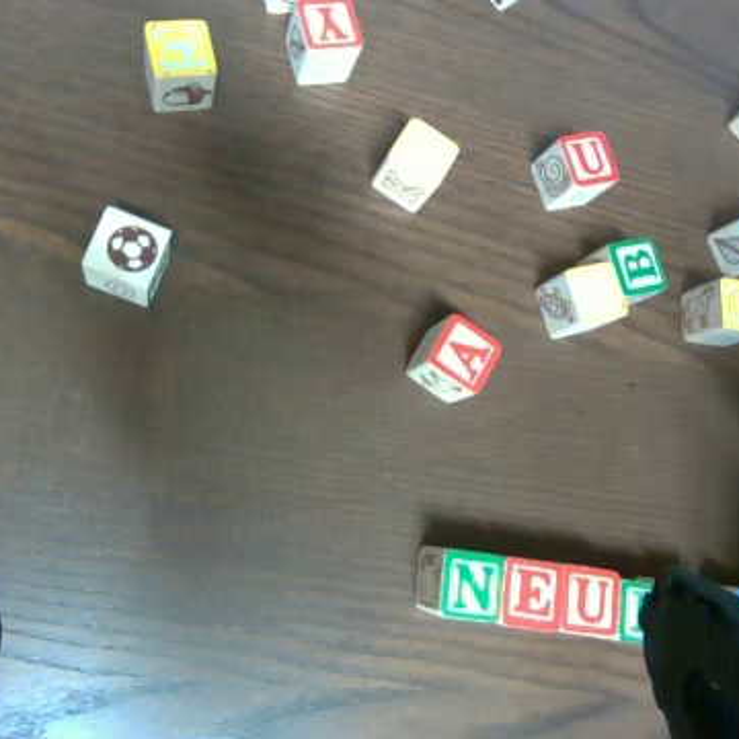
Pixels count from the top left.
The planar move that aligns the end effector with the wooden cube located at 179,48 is 2.5 inches to the left and 2.8 inches up.
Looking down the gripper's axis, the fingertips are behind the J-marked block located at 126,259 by 8.2 inches.
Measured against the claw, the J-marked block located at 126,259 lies left.
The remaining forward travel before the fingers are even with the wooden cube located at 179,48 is 11.0 inches.
